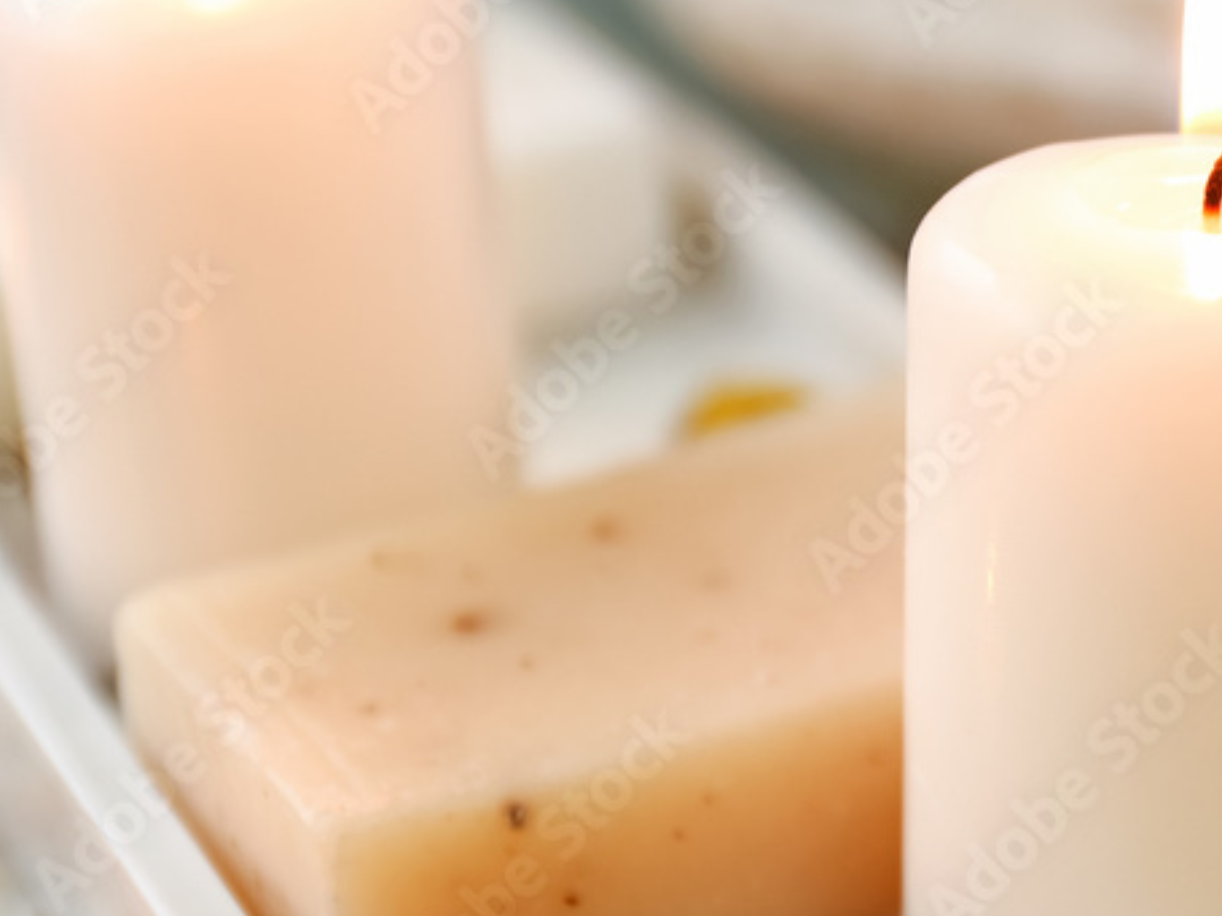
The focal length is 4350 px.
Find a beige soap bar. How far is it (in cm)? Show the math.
Pixel: (546, 740)
Edges: (202, 836), (901, 632)
Apparent size = √((901 - 202)² + (836 - 632)²) = 728 px
Actual size ≈ 6.7 cm
Distance = focal length · actual size / apparent size = 4350 · 6.7 / 728 = 40.0 cm
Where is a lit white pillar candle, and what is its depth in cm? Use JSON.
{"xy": [1183, 581], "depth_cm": 35.9}
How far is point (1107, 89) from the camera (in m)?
0.529
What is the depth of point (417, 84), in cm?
43.0
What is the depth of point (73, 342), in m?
0.426
